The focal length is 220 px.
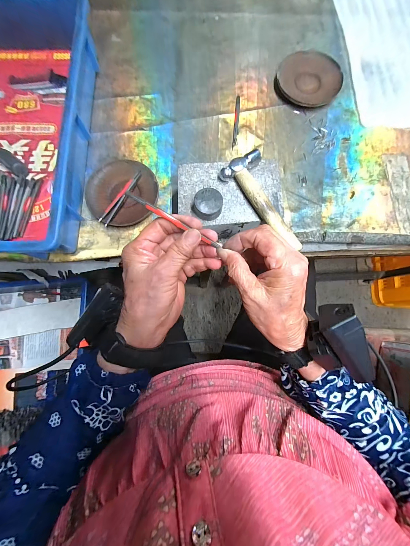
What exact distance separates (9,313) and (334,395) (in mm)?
696

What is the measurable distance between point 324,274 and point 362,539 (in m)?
0.91

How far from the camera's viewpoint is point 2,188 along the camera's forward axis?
35.0cm

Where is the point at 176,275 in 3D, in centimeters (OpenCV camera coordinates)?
(-2.6, 0.2, 20.2)

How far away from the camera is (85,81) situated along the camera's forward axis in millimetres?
367

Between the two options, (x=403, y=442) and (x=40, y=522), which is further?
(x=403, y=442)

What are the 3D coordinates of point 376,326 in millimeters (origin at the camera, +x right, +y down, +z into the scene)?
(703, 218, 893)

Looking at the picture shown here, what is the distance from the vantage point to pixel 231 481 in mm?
162

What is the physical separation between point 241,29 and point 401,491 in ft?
2.37

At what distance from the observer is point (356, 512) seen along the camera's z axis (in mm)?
141

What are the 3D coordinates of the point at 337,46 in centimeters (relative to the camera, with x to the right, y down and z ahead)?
(25.9, -44.1, 42.6)

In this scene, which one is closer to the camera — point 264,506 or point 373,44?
point 264,506

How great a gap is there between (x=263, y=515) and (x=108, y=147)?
1.641 ft

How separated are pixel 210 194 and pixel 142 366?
0.715ft

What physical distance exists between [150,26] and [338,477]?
2.363 ft

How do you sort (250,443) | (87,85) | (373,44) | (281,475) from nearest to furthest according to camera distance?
(281,475)
(250,443)
(87,85)
(373,44)

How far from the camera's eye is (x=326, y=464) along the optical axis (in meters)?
0.17

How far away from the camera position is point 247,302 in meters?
0.20

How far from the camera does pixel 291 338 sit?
201 mm

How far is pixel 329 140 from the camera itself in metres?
0.39

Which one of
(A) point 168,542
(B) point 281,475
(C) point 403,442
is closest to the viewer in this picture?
(A) point 168,542

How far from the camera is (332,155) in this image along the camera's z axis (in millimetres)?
387

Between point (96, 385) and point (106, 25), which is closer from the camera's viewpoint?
point (96, 385)
